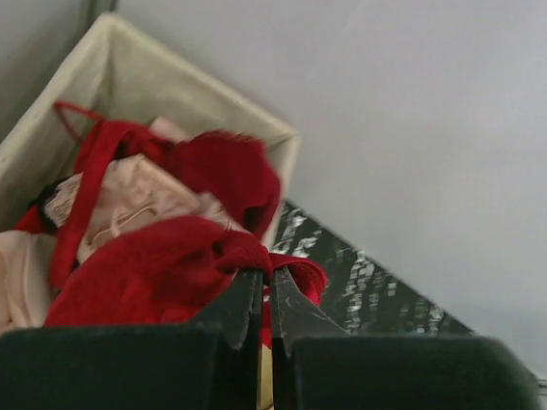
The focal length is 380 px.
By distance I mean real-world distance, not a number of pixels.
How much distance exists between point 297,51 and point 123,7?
0.215 m

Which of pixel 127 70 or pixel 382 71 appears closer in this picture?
pixel 382 71

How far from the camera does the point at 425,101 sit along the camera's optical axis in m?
0.407

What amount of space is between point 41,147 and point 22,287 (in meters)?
0.141

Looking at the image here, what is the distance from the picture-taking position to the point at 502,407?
0.030 m

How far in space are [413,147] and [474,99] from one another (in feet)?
0.306

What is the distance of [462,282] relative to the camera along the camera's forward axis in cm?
68.1

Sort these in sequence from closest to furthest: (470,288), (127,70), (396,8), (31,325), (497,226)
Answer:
(31,325) < (396,8) < (127,70) < (497,226) < (470,288)

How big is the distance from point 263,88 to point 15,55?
0.856ft

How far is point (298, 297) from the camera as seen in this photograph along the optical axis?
0.099 m

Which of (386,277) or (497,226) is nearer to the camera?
(497,226)

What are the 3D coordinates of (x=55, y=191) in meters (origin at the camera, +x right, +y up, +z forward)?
(-0.200, 0.012, 0.344)

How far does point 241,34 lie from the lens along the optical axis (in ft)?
1.386

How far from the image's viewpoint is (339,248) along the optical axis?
0.692 meters

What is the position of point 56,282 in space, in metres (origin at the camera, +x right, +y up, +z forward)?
(-0.184, -0.065, 0.314)

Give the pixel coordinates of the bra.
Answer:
(157, 268)

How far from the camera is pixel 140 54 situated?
416 mm

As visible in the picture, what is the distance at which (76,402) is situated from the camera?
0.030 metres
